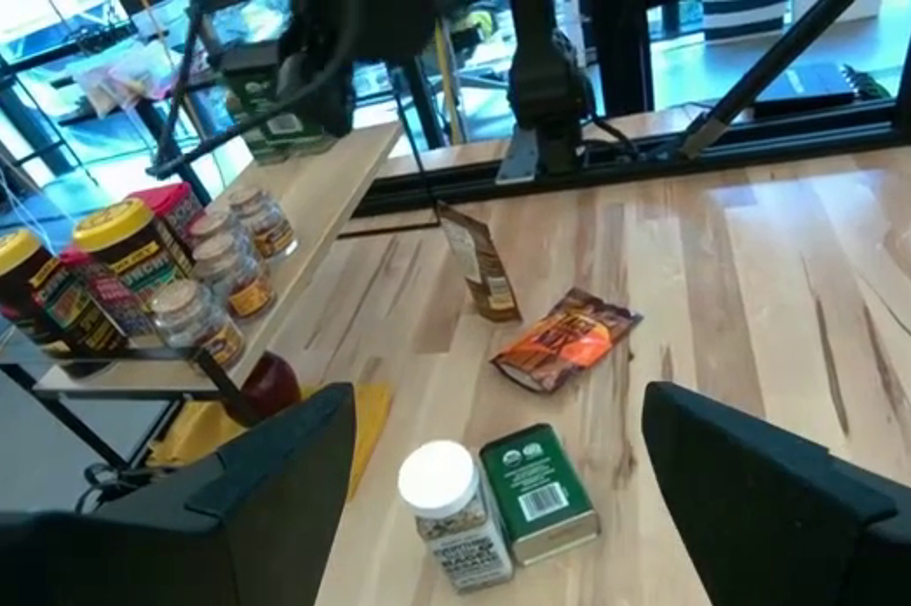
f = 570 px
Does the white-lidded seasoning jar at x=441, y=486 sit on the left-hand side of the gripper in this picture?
Yep
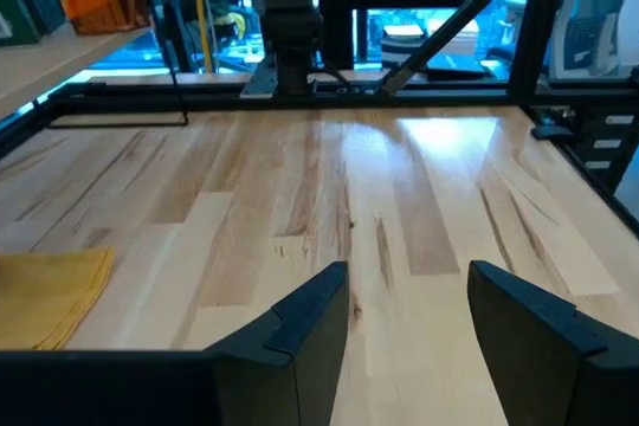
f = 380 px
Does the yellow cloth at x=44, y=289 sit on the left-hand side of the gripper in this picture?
Yep
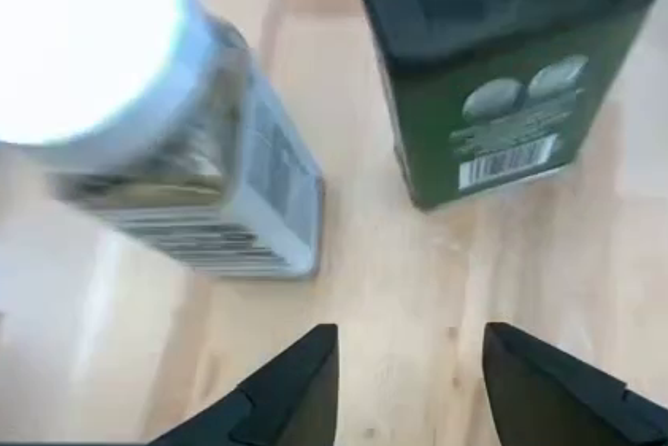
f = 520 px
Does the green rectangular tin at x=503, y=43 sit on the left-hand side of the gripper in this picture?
Nope
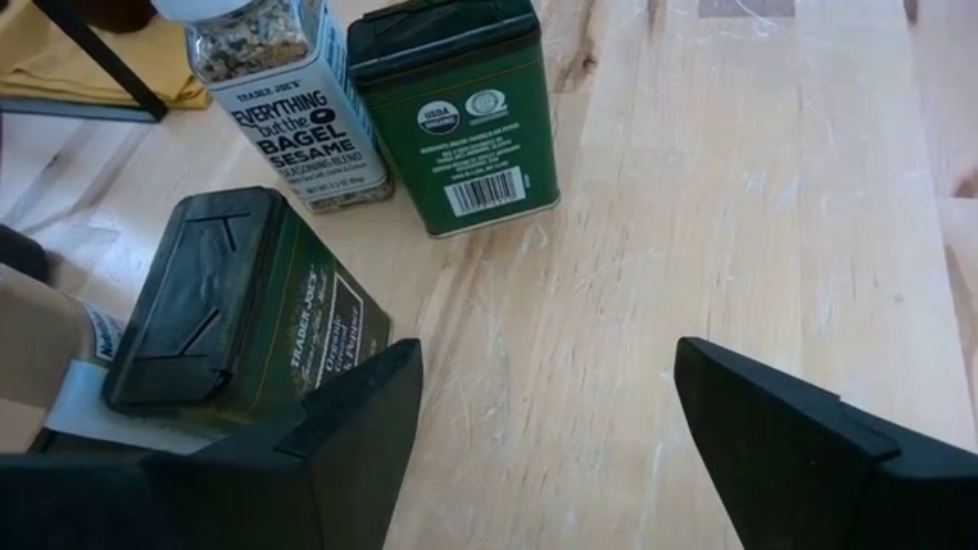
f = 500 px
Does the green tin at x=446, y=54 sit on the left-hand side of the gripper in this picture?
Yep
